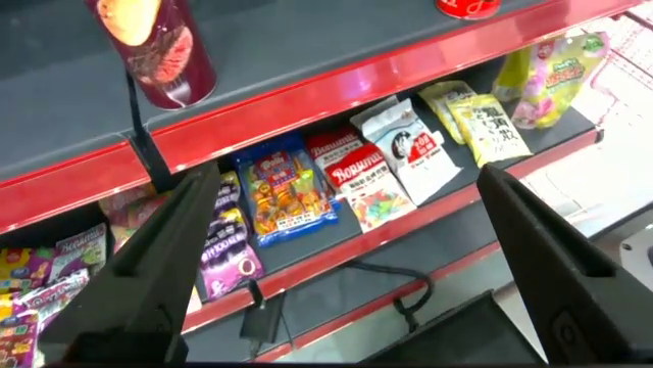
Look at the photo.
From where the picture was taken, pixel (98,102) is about 0.30 m away.
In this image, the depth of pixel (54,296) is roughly 0.61 m.
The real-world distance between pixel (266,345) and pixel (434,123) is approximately 0.74 m.
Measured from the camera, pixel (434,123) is 0.81 m away.
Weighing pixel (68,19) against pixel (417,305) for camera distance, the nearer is pixel (68,19).
